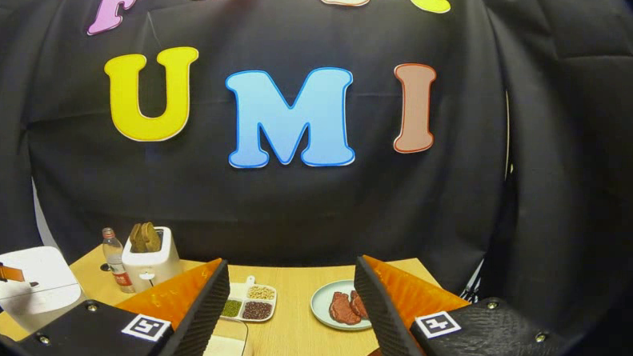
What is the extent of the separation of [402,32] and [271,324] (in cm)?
97.5

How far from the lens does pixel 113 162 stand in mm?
613

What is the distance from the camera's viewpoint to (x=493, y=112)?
704 millimetres

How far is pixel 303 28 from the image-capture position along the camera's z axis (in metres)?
0.614

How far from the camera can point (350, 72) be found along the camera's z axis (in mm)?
659

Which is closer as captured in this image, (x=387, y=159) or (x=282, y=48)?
(x=282, y=48)

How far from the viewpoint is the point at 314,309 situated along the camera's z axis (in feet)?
1.784

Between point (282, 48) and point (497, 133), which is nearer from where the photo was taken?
point (282, 48)

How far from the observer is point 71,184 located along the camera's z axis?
56.6 cm

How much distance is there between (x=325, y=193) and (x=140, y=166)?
1.836ft

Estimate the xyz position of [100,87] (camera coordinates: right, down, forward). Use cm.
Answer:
(-67.7, -30.7, 54.2)

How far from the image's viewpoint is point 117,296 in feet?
1.509

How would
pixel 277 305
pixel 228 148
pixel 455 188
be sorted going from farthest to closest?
pixel 455 188 > pixel 228 148 > pixel 277 305

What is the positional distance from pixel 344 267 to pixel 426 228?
31.1 centimetres

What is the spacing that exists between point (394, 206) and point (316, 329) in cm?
46.4

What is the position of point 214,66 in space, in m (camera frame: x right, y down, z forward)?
(-0.277, -0.348, 0.605)

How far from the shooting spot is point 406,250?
2.660 feet

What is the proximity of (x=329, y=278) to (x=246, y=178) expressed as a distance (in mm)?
397

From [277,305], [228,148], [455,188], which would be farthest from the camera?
[455,188]

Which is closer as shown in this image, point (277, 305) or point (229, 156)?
point (277, 305)

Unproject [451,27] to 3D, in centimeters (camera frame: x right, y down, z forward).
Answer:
(49.2, -56.4, 64.9)

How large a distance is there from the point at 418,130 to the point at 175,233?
0.824 meters

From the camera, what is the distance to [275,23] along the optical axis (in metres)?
0.600
